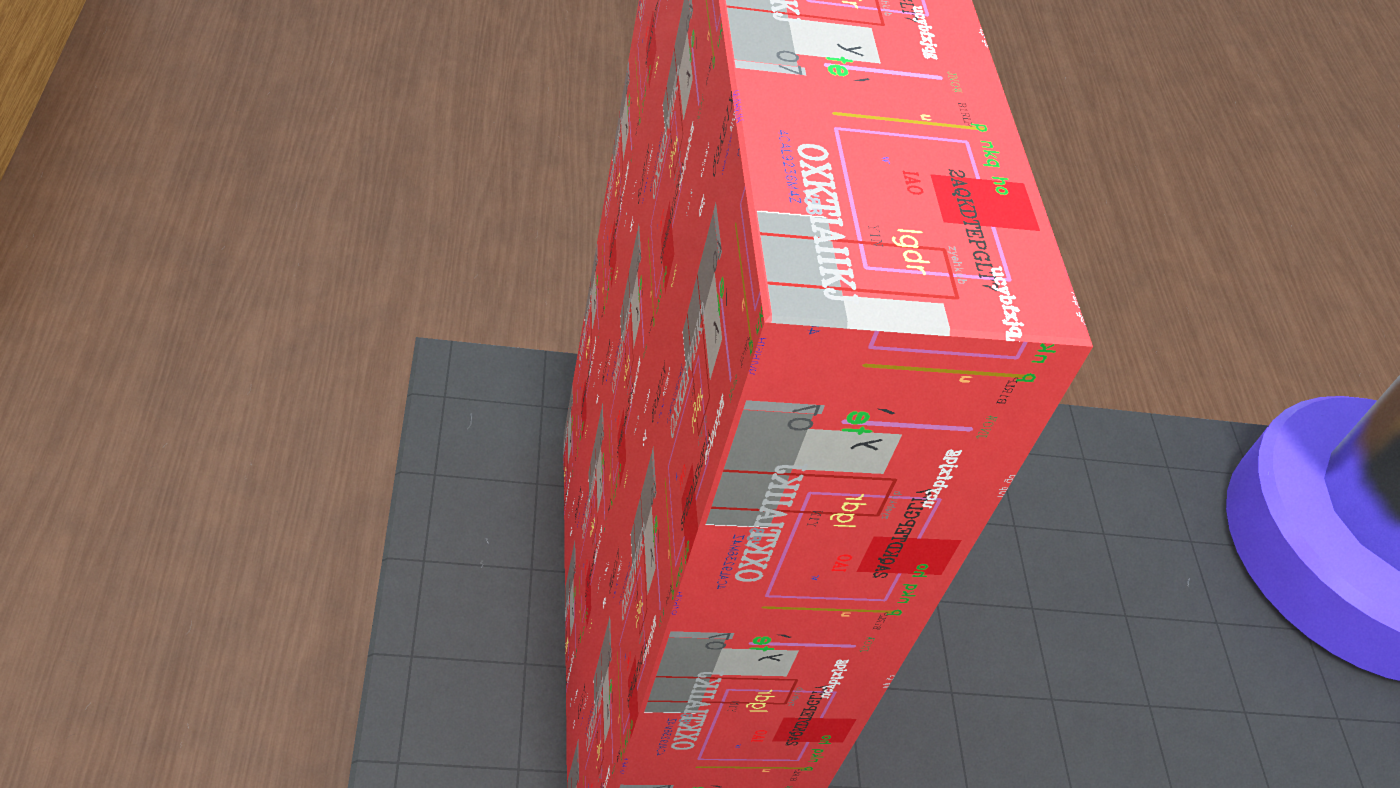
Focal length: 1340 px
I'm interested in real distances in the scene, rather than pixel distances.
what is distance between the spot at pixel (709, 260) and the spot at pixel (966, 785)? roughly 0.278m
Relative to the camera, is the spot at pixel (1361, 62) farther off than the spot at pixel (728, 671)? yes
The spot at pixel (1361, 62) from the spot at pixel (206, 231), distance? roughly 2.214m
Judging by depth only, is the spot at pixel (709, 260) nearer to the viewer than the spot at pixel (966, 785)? yes
